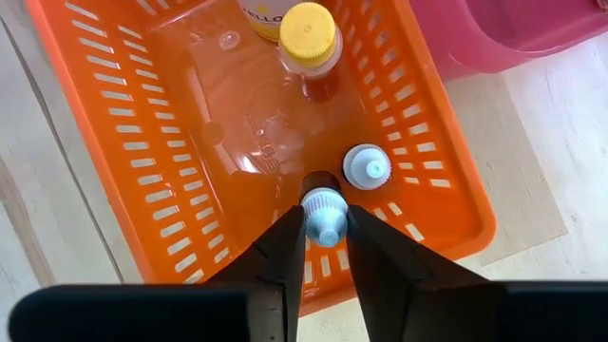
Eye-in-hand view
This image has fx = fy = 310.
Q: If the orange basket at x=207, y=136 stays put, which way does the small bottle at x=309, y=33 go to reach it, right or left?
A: left
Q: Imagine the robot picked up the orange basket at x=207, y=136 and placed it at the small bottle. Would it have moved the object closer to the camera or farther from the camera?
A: closer
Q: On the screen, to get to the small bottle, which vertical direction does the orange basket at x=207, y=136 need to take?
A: up
